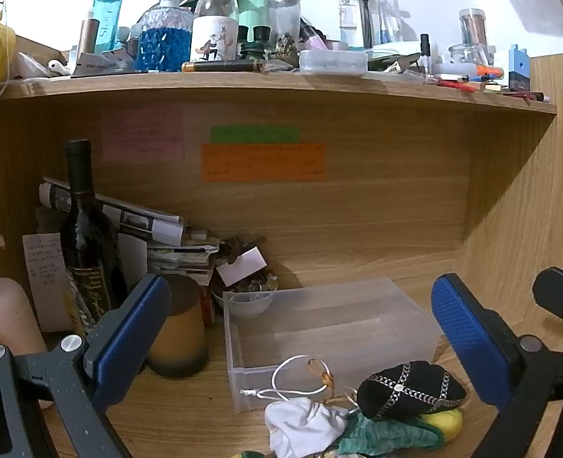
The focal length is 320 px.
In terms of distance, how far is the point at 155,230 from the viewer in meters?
0.376

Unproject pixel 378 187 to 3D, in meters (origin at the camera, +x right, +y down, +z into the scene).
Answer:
(0.173, -0.073, 0.538)

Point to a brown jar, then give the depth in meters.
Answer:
(179, 337), 0.334 meters

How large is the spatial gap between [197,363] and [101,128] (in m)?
0.388

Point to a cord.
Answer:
[275,373]

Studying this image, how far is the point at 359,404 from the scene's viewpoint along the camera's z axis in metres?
0.251

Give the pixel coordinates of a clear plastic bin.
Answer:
[327, 327]

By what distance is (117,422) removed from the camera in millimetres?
269

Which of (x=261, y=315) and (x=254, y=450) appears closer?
(x=254, y=450)

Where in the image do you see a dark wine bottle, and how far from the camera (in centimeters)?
(87, 235), 28.3 centimeters

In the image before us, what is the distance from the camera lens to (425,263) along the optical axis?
1.983 ft

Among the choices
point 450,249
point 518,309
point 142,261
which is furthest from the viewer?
point 450,249

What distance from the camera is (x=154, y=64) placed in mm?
269

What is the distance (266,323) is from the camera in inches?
17.90

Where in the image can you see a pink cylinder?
(2, 320)

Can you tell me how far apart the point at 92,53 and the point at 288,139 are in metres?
0.325

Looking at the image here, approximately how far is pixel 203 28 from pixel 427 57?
24.6cm

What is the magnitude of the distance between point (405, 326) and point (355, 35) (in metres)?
0.450

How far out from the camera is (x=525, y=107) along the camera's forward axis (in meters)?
0.301

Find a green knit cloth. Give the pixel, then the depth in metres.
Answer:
[383, 437], 0.224 metres

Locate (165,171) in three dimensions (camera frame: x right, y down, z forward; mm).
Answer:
(-190, -89, 479)

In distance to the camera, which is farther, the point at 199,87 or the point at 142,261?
the point at 142,261

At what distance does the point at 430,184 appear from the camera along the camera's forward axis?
55.1 centimetres
